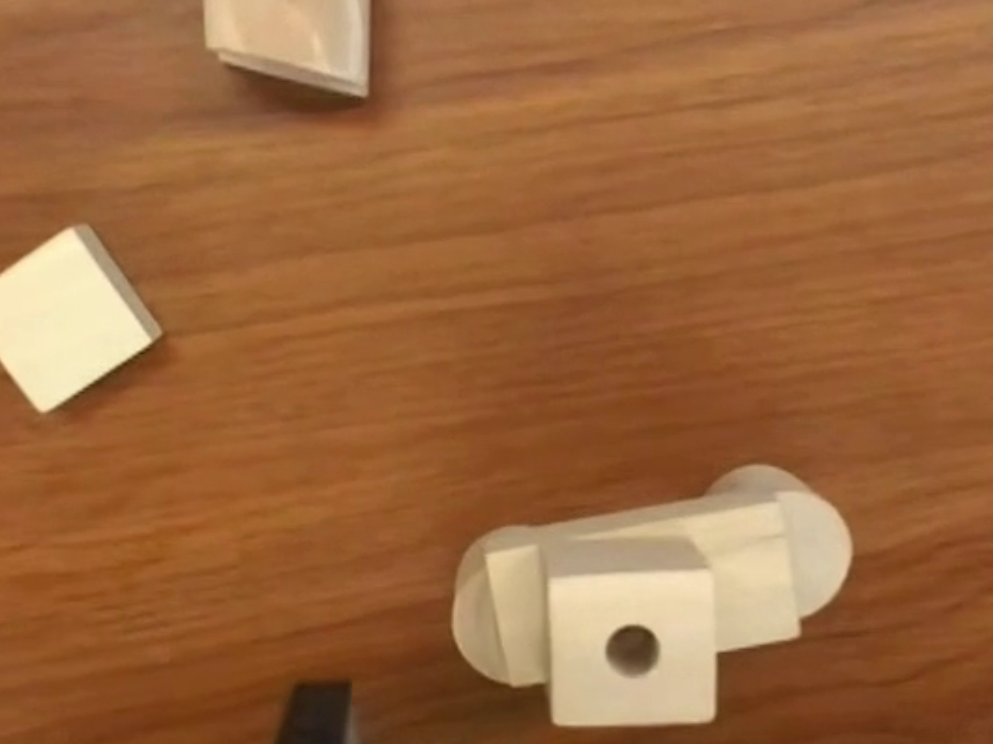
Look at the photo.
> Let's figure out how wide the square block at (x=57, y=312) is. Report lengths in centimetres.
3.3 centimeters
